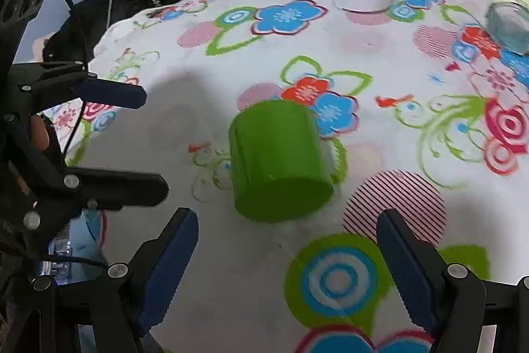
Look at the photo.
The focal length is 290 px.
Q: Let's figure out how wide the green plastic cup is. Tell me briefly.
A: 4.5 centimetres or so.
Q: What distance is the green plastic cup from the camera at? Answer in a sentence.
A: I'd estimate 12.1 centimetres.
